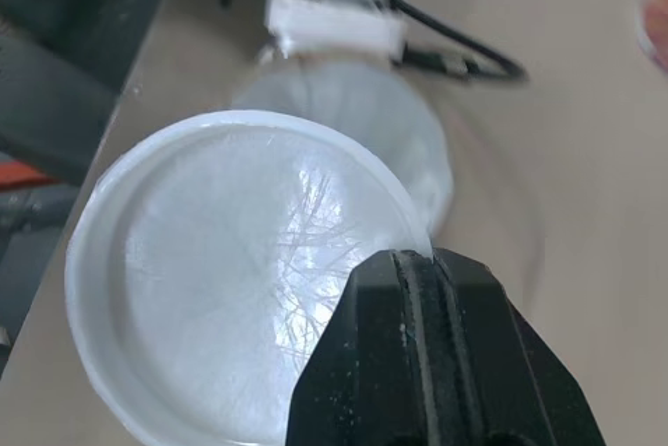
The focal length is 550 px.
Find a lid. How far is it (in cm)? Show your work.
Pixel: (200, 299)
Opposite edges: (124, 425), (326, 128)
Apparent size = √((326 - 124)² + (425 - 128)²) = 359 px
Physical size ≈ 6.8 cm
Depth = focal length · physical size / apparent size = 550 · 6.8 / 359 = 10.4 cm
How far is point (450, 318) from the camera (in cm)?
6.9
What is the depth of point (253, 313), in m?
0.112
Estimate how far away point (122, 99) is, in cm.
28.1
